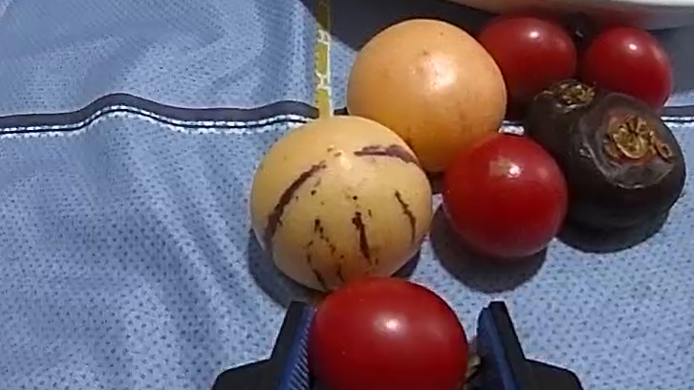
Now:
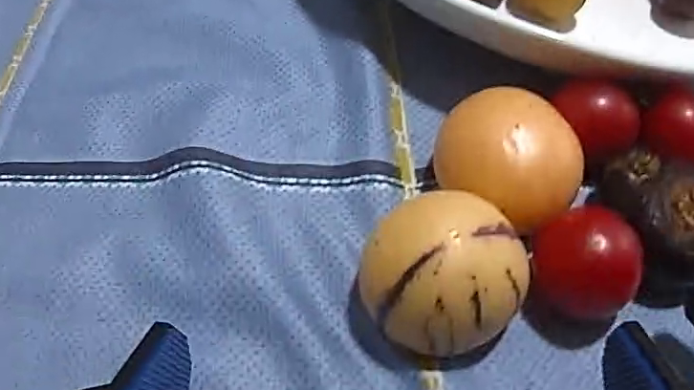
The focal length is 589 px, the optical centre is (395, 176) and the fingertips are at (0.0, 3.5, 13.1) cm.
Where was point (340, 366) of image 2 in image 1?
[231, 301]
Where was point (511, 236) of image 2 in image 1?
[406, 160]
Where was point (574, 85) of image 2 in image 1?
[502, 19]
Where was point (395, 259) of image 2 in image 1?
[275, 182]
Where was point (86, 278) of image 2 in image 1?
[6, 220]
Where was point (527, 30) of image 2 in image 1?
out of view
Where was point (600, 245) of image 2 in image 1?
[510, 170]
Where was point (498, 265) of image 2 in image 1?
[385, 187]
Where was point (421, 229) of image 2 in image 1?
[303, 150]
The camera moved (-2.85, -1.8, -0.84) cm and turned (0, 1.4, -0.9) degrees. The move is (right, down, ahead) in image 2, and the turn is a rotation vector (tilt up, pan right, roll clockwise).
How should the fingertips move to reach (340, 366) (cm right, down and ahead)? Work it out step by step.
Match in image 1: (231, 301)
Lens distortion: small
With the camera's turn undone = (231, 301) rotated by (0, -1.4, 0.9) degrees = (213, 299)
Shift in x = 213 − 340 = -127 px
Pixels from centre = 213 − 395 = -182 px
Depth = (focal length × move right − pixels from centre × move ahead) / shift = (589 × (-2.85) − (-182) × (-0.84)) / (-127) = (-1678.65 − 152.88) / (-127) = -1831.53 / (-127) = 14.4 cm
Right of the camera ≈ -1.4 cm
Down from the camera ≈ 4.8 cm
Offset = (right, down, depth) − fingertips = (-1.4, 4.8, 14.4) − (0.0, 3.5, 13.1) = (-1.4, 1.3, 1.3) cm
Between the fingers? maybe
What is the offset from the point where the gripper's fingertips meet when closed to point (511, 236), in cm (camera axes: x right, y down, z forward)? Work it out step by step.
Match in image 1: (406, 160)
Lens distortion: small
With the camera's turn undone = (406, 160) rotated by (0, -1.4, 0.9) degrees = (392, 160)
Shift in x = 392 − 511 = -119 px
Pixels from centre = 392 − 395 = -3 px
Depth = (focal length × move right − pixels from centre × move ahead) / shift = (589 × (-2.85) − (-3) × (-0.84)) / (-119) = (-1678.65 − 2.52) / (-119) = -1681.17 / (-119) = 14.1 cm
Right of the camera = (x − centre x) × depth / focal length = (511 − 395) × 14.1 / 589 = 2.8 cm
Down from the camera = (y − centre y) × depth / focal length = (236 − 176) × 14.1 / 589 = 1.4 cm
Offset = (right, down, depth) − fingertips = (2.8, 1.4, 14.1) − (0.0, 3.5, 13.1) = (2.8, -2.1, 1.0) cm
Between the fingers? no
